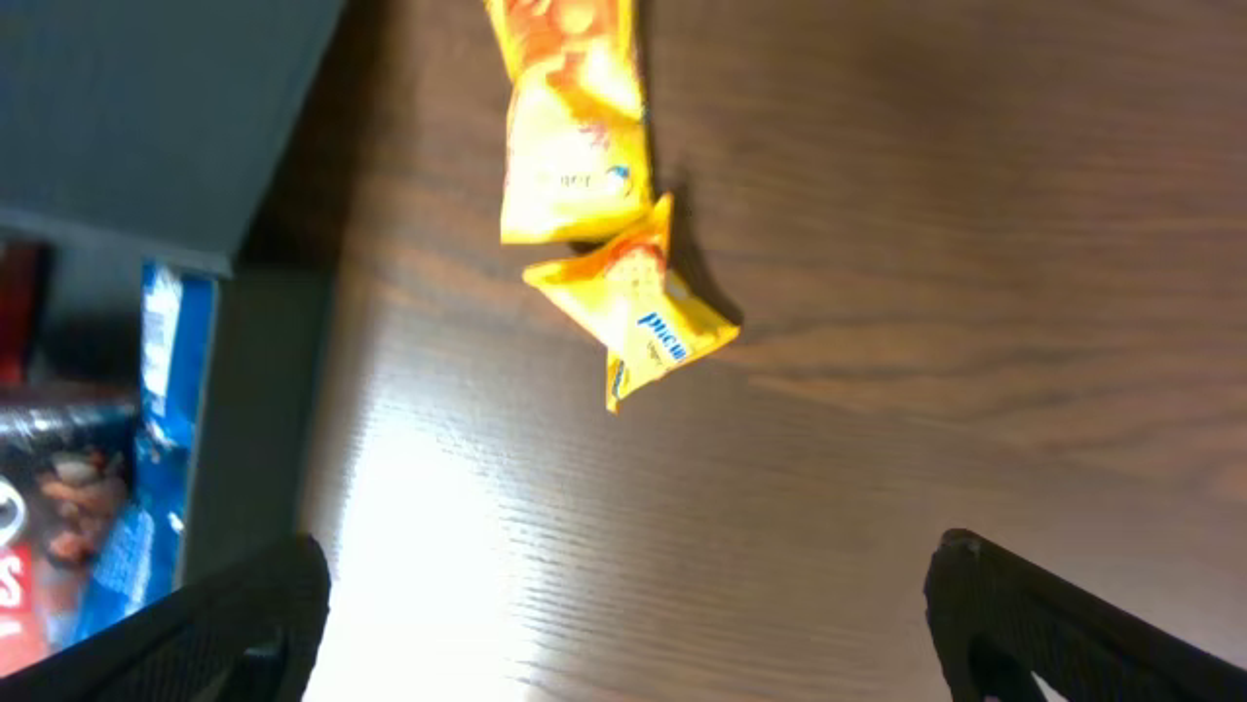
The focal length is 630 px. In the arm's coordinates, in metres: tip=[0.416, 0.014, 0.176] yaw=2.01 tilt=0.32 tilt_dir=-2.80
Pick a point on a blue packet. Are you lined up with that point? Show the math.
Blue packet: at (137, 568)
Spot straight below the gripper: (606, 388)
Error right in the picture ≈ -0.171 m
Error up in the picture ≈ -0.060 m
Picture right, in the arm's axes = (cos(yaw), sin(yaw)) = (cos(2.01), sin(2.01)) = (-0.425, 0.905)
Picture up, in the arm's axes = (-sin(yaw), cos(yaw)) = (-0.905, -0.425)
Move = error right × picture right + error up × picture up = -0.171 × (-0.425, 0.905) + (-0.060) × (-0.905, -0.425) = (0.127, -0.129) m
New position = tip + move = (0.416, 0.014) + (0.127, -0.129) = (0.543, -0.115) m
Length of the move = √(0.127² + (-0.129)²) = 0.181 m
Lined up (within 0.02 m)? 0.181 ≥ 0.02, so no
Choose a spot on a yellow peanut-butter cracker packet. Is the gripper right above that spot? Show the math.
Yellow peanut-butter cracker packet: at (616, 291)
Spot straight below the gripper: (606, 388)
Error right in the picture ≈ 0.003 m
Error up in the picture ≈ 0.040 m
Picture right, in the arm's axes = (cos(yaw), sin(yaw)) = (cos(2.01), sin(2.01)) = (-0.425, 0.905)
Picture up, in the arm's axes = (-sin(yaw), cos(yaw)) = (-0.905, -0.425)
Move = error right × picture right + error up × picture up = 0.003 × (-0.425, 0.905) + 0.040 × (-0.905, -0.425) = (-0.037, -0.014) m
New position = tip + move = (0.416, 0.014) + (-0.037, -0.014) = (0.379, 0.000) m
Length of the move = √((-0.037)² + (-0.014)²) = 0.040 m
Lined up (within 0.02 m)? 0.040 ≥ 0.02, so no
